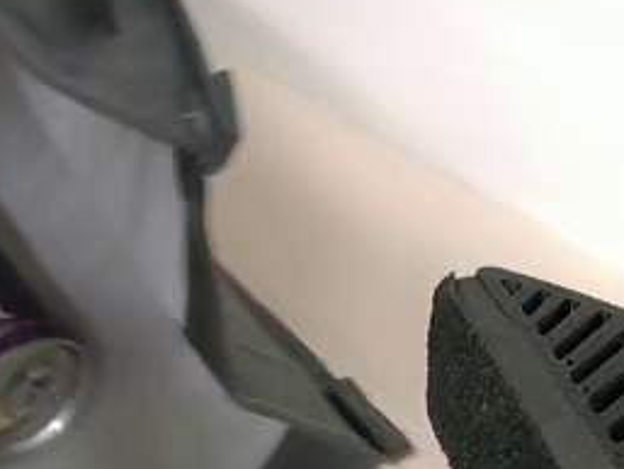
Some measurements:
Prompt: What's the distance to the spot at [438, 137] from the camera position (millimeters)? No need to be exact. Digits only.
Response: 489

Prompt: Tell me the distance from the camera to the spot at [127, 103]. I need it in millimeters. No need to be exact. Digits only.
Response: 189

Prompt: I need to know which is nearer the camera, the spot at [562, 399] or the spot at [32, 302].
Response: spot at [562, 399]

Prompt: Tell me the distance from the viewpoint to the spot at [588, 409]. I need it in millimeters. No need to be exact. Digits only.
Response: 91

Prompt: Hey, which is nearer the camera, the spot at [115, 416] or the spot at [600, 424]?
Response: spot at [600, 424]

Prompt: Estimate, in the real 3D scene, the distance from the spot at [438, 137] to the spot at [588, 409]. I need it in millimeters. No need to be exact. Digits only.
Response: 405

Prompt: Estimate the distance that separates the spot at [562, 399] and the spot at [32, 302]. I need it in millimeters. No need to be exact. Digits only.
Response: 258

